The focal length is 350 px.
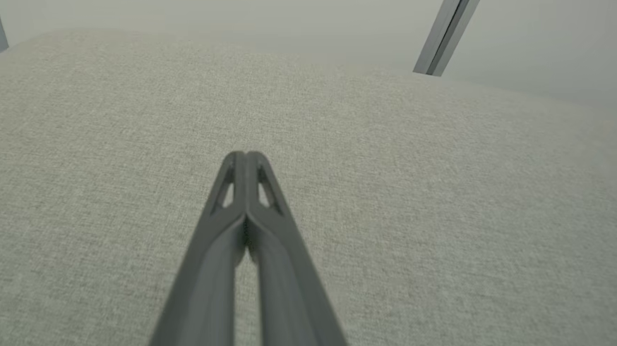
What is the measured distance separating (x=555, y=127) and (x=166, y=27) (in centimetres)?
69.2

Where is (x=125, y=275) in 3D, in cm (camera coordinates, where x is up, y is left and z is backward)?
(-5.2, 9.2, -16.8)

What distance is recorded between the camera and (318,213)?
22.4 centimetres

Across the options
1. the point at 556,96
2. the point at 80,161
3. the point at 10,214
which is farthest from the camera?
the point at 556,96

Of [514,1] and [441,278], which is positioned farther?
[514,1]

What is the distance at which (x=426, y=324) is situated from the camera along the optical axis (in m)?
0.190

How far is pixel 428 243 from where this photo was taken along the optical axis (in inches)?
8.91

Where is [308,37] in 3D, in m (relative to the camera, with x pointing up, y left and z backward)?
(0.287, -0.002, -0.712)

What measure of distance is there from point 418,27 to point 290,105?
0.503m

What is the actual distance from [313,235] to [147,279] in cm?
9.5

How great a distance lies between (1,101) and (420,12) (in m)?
0.689

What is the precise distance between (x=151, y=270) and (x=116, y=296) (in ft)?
0.065

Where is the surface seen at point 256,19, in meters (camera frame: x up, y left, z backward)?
(0.322, 0.105, -0.686)

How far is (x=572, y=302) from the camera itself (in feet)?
0.723

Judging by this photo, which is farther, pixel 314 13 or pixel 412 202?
pixel 314 13

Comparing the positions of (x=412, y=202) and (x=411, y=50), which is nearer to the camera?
(x=412, y=202)

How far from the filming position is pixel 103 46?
1.165 ft

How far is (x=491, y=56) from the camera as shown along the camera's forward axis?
742mm

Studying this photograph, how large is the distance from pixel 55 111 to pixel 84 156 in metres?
0.068

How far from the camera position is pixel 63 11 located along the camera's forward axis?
672mm

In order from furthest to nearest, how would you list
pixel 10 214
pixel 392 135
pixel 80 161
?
pixel 392 135 → pixel 80 161 → pixel 10 214

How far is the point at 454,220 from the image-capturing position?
0.805ft

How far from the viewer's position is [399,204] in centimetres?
24.6
